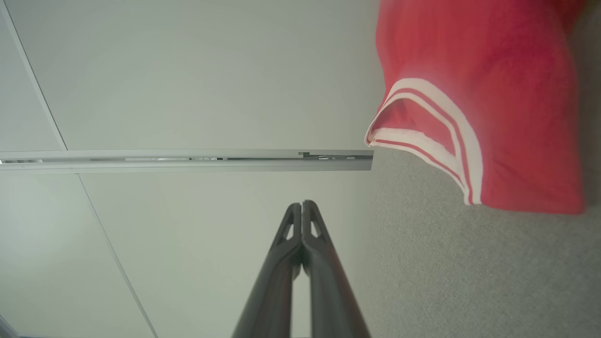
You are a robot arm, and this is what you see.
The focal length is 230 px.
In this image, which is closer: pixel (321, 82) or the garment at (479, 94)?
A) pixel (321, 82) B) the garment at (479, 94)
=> B
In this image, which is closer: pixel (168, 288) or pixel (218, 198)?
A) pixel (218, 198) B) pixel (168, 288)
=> A
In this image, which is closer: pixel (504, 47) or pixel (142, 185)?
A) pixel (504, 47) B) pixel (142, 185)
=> A
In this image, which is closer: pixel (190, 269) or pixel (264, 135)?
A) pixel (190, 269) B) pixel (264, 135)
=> B
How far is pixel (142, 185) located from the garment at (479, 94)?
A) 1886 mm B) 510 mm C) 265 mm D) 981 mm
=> D
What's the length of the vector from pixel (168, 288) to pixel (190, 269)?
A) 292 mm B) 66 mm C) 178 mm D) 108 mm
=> C
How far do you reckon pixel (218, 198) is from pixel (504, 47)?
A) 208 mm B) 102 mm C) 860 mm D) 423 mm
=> C
